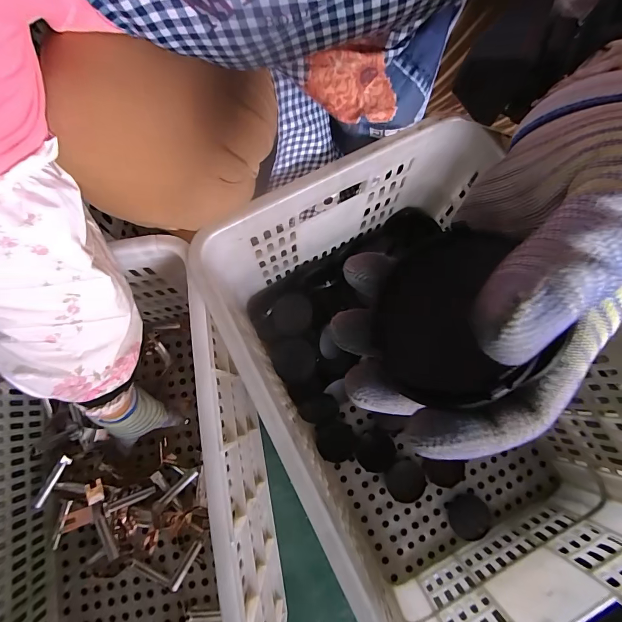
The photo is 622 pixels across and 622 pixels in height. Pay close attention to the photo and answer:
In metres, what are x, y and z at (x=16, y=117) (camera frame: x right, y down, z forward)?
(-0.156, -0.102, 0.190)

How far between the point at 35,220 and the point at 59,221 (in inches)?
0.51

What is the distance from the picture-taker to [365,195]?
46.1cm

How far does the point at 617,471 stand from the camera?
450 millimetres

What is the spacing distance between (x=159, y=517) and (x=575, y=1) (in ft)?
2.139

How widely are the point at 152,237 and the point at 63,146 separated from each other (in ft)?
0.481

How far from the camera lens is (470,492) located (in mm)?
560

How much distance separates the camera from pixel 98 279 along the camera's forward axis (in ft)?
0.881

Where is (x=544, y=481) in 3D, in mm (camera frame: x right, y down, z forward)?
(364, 266, 565)

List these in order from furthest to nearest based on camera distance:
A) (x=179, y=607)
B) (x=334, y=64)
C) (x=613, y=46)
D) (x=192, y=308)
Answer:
(x=179, y=607) → (x=192, y=308) → (x=334, y=64) → (x=613, y=46)

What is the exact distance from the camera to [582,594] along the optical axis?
38.0 cm

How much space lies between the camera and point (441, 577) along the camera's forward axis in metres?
0.506

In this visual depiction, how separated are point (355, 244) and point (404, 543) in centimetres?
46.3

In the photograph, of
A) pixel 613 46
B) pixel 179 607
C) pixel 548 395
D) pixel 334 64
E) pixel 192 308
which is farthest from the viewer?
pixel 179 607

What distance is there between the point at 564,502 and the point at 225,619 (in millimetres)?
495

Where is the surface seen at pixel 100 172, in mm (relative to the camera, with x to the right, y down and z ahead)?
(-135, -89, 231)

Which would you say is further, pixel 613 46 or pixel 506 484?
pixel 506 484

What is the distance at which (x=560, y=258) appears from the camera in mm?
94

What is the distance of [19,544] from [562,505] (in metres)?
0.755

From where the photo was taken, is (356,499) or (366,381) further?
(356,499)

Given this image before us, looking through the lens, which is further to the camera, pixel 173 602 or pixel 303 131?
pixel 173 602

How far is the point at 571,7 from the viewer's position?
0.607 feet

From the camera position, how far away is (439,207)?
20.90 inches
